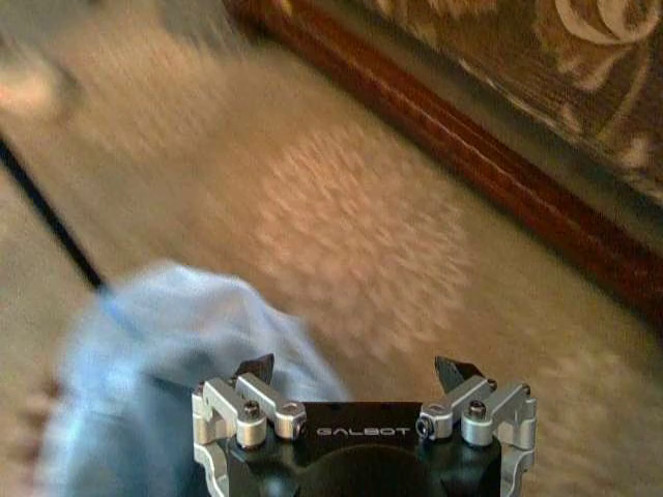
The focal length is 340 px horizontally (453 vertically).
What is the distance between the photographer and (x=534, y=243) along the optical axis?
2.464ft

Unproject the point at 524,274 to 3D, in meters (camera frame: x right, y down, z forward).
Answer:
(0.402, 0.031, 0.713)

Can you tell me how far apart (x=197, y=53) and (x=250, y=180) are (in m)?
0.356

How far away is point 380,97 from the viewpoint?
73.4 cm

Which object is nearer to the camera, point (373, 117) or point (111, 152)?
point (111, 152)

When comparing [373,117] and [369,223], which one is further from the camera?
[373,117]

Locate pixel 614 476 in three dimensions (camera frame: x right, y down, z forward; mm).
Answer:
(471, 280, 567)

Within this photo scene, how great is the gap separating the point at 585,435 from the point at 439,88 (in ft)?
1.761

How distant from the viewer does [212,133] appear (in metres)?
0.764

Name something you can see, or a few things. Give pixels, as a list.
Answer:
- garbage bag (155, 342)

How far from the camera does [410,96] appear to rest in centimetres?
69.2

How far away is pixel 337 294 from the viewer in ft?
2.092

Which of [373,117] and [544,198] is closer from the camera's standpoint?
[544,198]

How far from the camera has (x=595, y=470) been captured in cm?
56.5

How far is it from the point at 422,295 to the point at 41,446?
2.036 feet

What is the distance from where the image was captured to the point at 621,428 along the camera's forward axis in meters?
0.603

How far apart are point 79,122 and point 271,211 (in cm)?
44.7

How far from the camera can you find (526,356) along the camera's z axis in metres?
0.637
